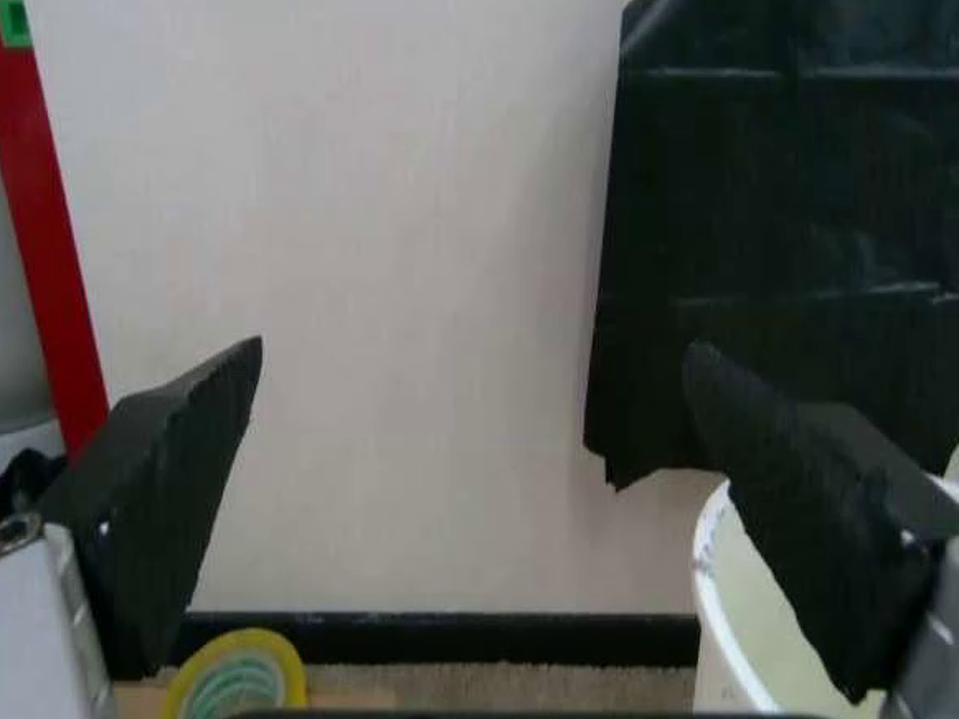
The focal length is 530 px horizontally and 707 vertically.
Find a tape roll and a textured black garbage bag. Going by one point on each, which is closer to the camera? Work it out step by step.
Tape roll: at (250, 668), depth: about 47.6 cm
Textured black garbage bag: at (781, 230), depth: about 38.7 cm
Comparison: 38.7 < 47.6
Closer to the camera: textured black garbage bag
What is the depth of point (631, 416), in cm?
42.6
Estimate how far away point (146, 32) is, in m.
0.407
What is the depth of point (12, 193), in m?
0.592
